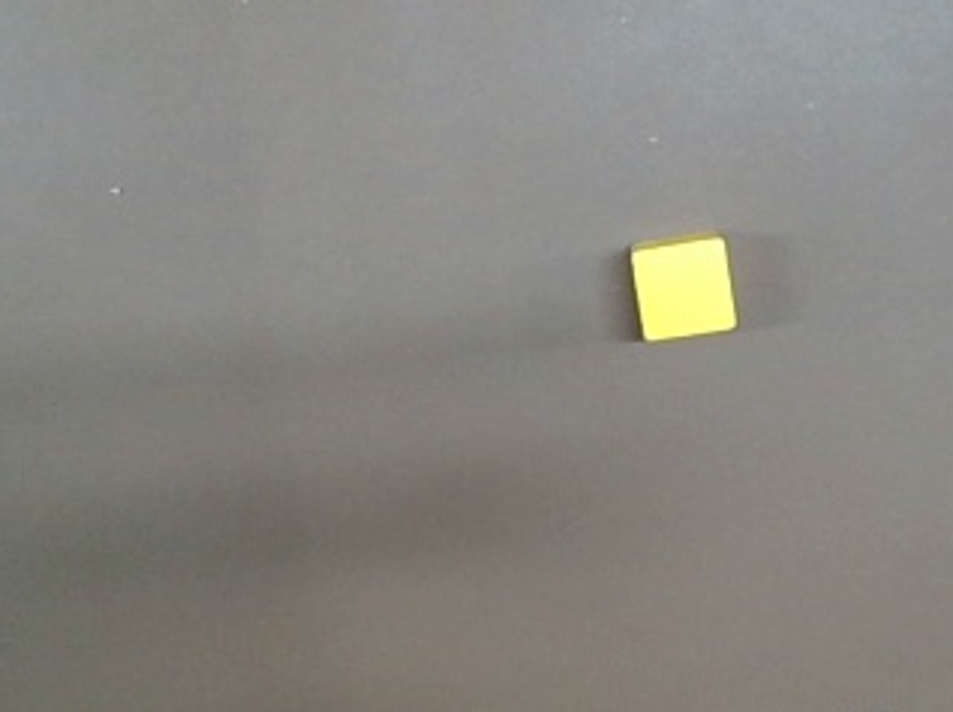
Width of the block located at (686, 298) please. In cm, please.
5 cm

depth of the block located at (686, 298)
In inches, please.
25 in

